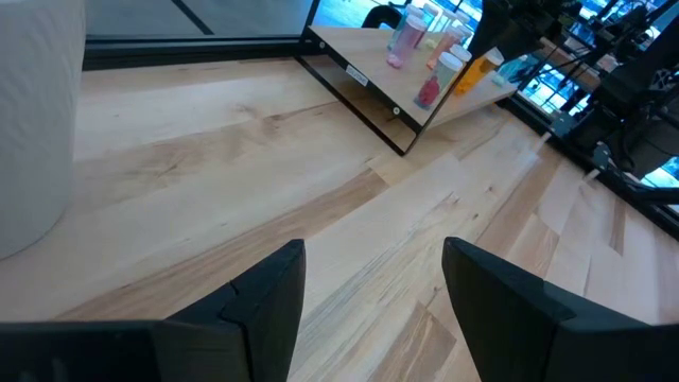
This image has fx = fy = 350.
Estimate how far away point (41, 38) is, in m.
0.12
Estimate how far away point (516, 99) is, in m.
0.70
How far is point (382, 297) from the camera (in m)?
0.26
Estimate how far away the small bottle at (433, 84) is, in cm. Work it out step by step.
True size ~ 6.2 cm
Edges: (418, 105), (453, 58)
Size in the image = sqrt((453 - 418)**2 + (105 - 58)**2) = 59 px
Distance from the camera = focal length * true size / size in the image = 350 * 6.2 / 59 = 36.8 cm
